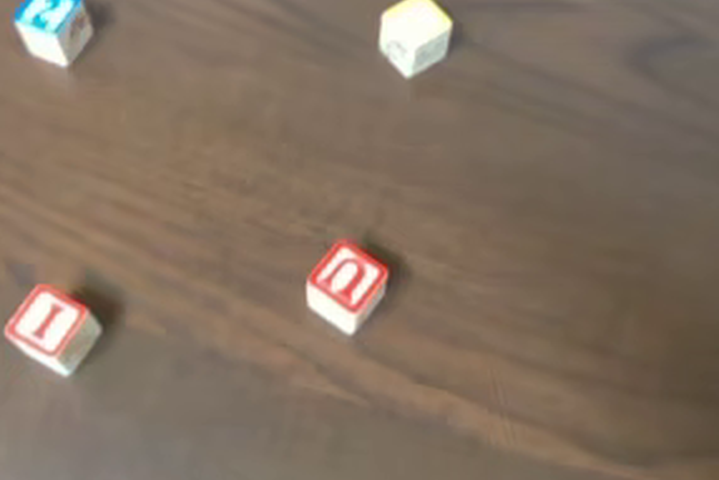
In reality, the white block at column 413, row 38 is 1.5 in wide.
